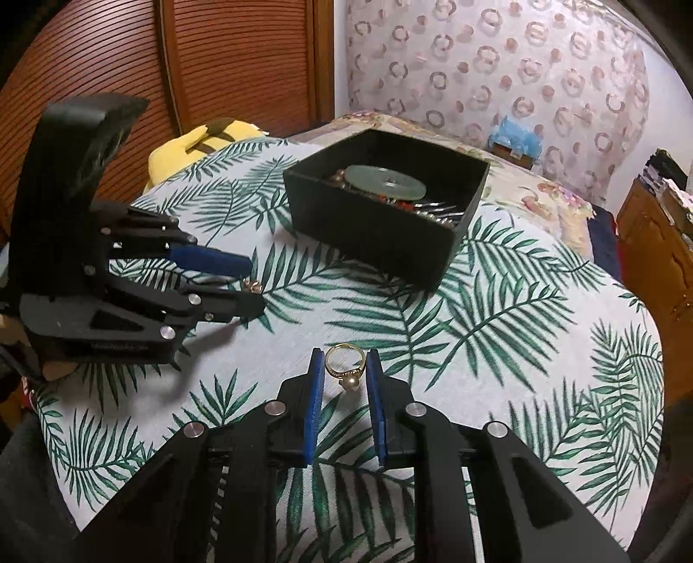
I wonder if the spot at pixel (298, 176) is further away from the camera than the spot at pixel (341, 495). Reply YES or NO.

YES

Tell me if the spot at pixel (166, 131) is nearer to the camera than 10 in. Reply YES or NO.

NO

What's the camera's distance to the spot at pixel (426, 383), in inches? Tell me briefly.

5.4 in or so.

